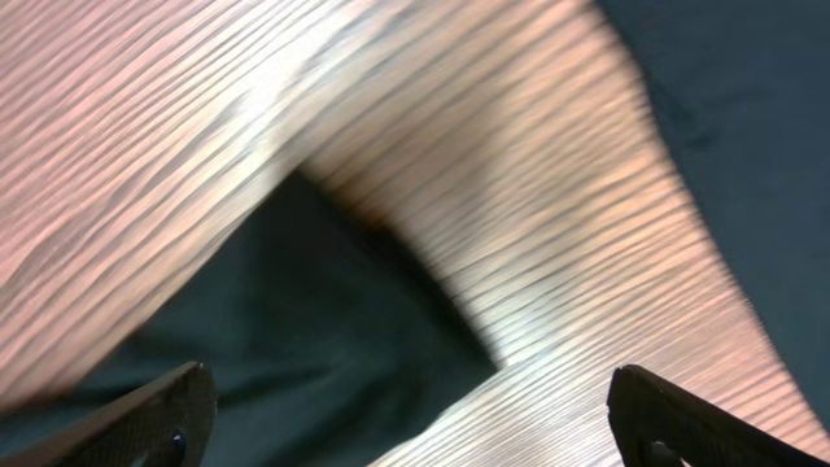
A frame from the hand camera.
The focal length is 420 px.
Prompt: Tell me the along-axis distance from the gripper's tips to the black fabric at (318, 322). Use a full sentence.
Response: Depth-wise, along the approach, the black fabric at (318, 322) lies in front of the fingers by 10.5 cm.

Prompt: What's the lateral misalignment of the black fabric at (318, 322) relative to the jaws? Use a full sentence.
Response: The lateral move that lines the hand up with the black fabric at (318, 322) is 4.8 cm left.

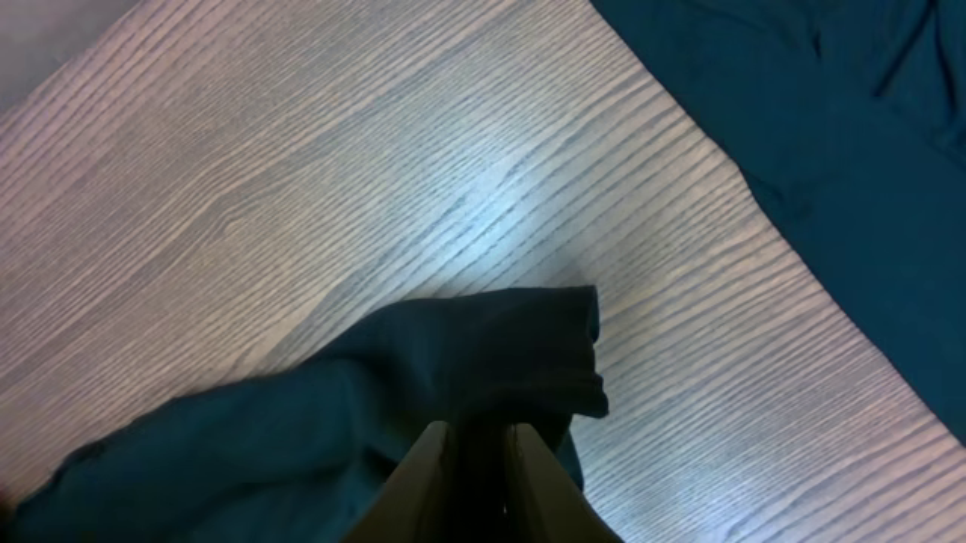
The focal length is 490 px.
Prompt: Tell me the along-axis distance from the gripper's tips to the dark cloth at (260, 460). Use a full sentence.
Response: Depth-wise, along the approach, the dark cloth at (260, 460) lies in front of the fingers by 18.3 cm.

Prompt: What's the lateral misalignment of the dark cloth at (260, 460) relative to the jaws? Use a full sentence.
Response: The lateral move that lines the hand up with the dark cloth at (260, 460) is 15.5 cm left.

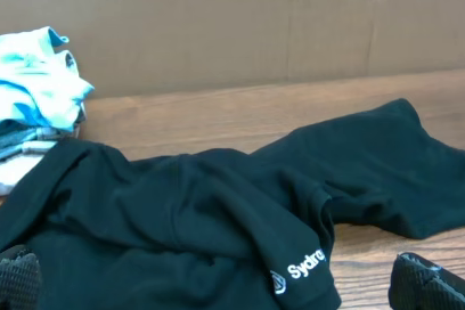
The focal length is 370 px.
Prompt: Tell me the along-axis distance from the gripper's tips to the cloth at (181, 242). Use a full sentence.
Response: Depth-wise, along the approach, the cloth at (181, 242) lies in front of the fingers by 16.0 cm.

Prompt: What's the lateral misalignment of the cloth at (181, 242) relative to the jaws? Use a full sentence.
Response: The lateral move that lines the hand up with the cloth at (181, 242) is 2.8 cm left.

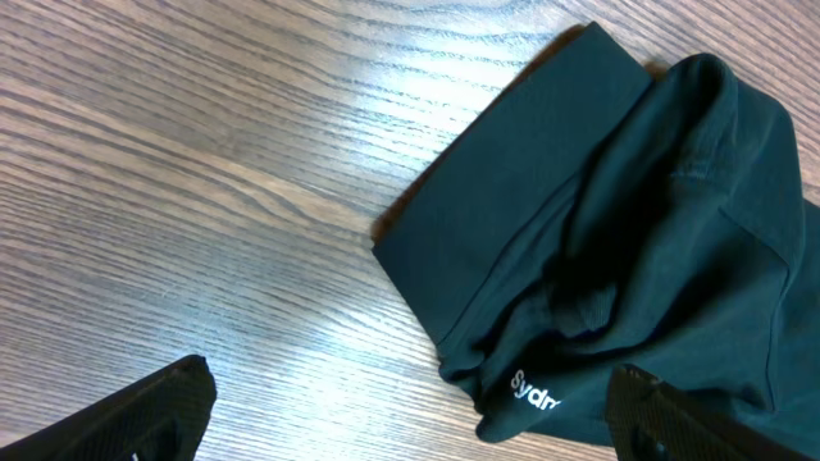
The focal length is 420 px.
Prompt: Tell me the along-axis distance from the gripper's tips to the black fabric at (598, 245). Use a full sentence.
Response: Depth-wise, along the approach, the black fabric at (598, 245) lies in front of the fingers by 10.9 cm.

Prompt: What's the lateral misalignment of the black fabric at (598, 245) relative to the jaws? Use a full sentence.
Response: The lateral move that lines the hand up with the black fabric at (598, 245) is 9.2 cm right.

